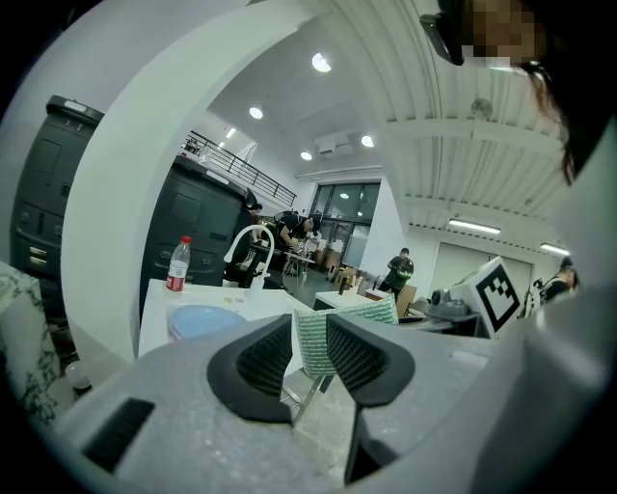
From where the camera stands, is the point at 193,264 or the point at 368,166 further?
the point at 368,166

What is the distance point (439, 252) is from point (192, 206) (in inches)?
228.89

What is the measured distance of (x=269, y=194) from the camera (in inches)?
258.82

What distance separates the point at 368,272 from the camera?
15.936 feet

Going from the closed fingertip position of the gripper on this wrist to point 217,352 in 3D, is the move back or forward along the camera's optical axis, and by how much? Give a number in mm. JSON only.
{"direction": "back", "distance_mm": 57}

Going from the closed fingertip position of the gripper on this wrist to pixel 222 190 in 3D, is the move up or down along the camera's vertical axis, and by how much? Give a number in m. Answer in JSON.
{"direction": "up", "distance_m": 0.356}

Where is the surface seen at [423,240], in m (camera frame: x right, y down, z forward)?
(3.796, -0.094, 4.071)

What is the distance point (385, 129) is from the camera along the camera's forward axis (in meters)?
1.420

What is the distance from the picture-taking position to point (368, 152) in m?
4.791

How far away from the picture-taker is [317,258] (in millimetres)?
6472

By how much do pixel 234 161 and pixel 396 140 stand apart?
582.3 cm

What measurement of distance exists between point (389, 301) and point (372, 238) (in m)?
5.407

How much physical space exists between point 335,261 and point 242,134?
21.773 ft

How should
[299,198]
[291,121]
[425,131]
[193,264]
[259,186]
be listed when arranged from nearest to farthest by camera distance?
1. [193,264]
2. [425,131]
3. [291,121]
4. [259,186]
5. [299,198]

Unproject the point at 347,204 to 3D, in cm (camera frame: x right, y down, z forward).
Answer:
(175.1, -177.9, 629.3)

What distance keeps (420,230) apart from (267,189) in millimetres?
6501

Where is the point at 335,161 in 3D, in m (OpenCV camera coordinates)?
(1.235, -3.697, 5.994)

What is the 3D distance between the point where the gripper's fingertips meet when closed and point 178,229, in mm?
817

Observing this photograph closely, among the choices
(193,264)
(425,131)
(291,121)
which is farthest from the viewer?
(291,121)

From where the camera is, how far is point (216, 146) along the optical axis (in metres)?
4.314

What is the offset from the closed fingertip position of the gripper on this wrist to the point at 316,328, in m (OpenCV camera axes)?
(0.001, 0.036, 0.031)

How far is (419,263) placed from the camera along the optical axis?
4019 mm

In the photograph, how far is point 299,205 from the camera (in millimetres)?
7495

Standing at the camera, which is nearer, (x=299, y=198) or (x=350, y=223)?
(x=350, y=223)

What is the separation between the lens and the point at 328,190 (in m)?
6.979

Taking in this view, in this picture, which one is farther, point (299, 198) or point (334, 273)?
point (299, 198)

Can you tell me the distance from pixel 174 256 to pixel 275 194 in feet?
22.984
